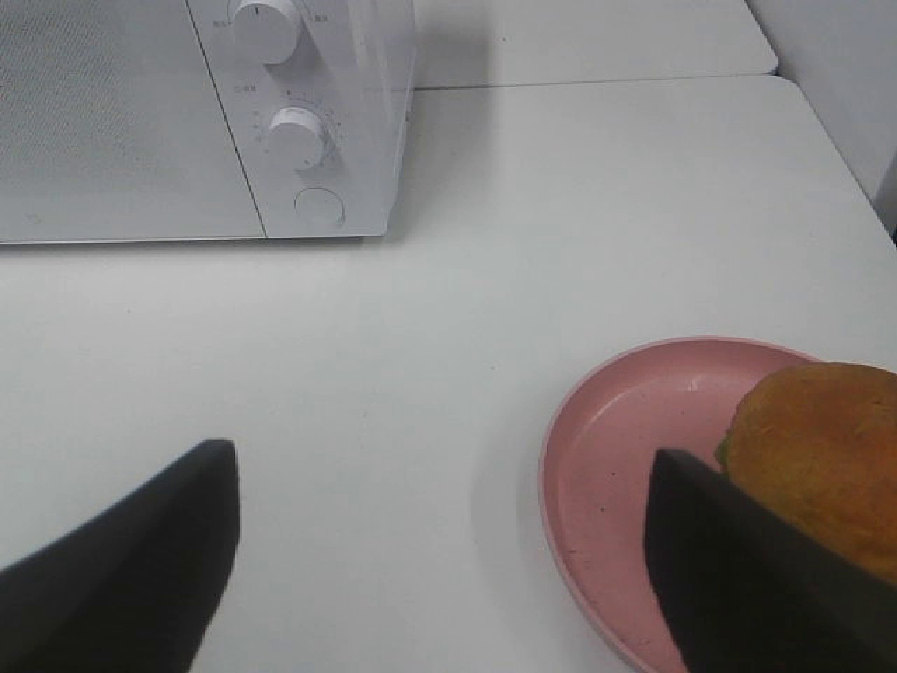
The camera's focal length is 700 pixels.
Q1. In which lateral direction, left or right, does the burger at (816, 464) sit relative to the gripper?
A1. Right

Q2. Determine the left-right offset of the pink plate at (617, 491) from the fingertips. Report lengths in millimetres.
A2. Right 91 millimetres

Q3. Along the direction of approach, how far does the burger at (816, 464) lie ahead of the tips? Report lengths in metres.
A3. 0.126 metres

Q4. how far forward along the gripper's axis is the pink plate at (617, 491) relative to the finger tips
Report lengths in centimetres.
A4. 20.2 centimetres

